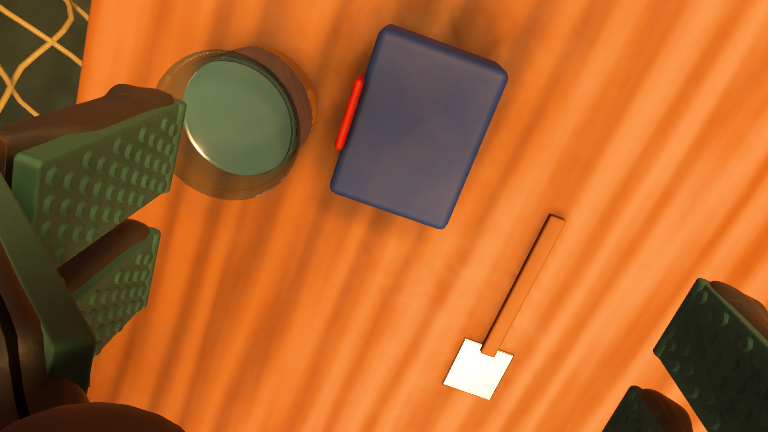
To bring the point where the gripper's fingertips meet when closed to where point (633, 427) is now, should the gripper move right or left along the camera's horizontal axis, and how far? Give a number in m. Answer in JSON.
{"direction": "right", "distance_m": 0.049}

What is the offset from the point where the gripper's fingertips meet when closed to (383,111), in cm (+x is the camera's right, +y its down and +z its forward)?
(-0.6, -8.6, 25.3)

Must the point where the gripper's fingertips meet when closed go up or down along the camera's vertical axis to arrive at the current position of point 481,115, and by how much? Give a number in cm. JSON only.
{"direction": "up", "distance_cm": 8.3}

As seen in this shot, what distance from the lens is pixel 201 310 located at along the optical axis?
0.514 meters

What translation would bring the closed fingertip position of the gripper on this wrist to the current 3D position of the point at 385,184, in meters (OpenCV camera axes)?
(-0.005, -0.039, 0.271)

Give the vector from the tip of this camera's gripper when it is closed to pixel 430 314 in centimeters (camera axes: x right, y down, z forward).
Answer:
(3.5, 6.9, 37.0)

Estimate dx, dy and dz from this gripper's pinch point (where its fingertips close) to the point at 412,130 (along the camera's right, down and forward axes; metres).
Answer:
(0.013, -0.074, 0.256)

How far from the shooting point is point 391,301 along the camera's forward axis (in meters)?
0.496

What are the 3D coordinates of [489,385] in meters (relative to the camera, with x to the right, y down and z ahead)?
(0.096, 0.154, 0.518)

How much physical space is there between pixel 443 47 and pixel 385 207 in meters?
0.116

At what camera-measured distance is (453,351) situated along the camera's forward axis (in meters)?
0.511

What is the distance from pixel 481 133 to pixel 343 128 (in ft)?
0.303

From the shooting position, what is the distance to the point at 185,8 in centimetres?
41.9

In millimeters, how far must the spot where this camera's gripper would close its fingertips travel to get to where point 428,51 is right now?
267

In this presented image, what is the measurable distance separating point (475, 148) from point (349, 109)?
8.9 cm

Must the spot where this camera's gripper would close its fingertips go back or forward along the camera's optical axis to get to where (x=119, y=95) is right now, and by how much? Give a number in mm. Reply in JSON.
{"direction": "back", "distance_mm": 24}

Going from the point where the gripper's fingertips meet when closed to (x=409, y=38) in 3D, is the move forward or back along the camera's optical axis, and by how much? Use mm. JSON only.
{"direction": "forward", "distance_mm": 237}

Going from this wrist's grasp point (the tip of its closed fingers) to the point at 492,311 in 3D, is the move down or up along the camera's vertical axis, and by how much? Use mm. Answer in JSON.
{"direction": "down", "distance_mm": 66}

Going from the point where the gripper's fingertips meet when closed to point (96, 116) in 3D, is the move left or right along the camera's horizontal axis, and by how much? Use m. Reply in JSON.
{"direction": "left", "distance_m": 0.051}

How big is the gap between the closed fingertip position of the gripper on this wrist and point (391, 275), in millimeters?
361
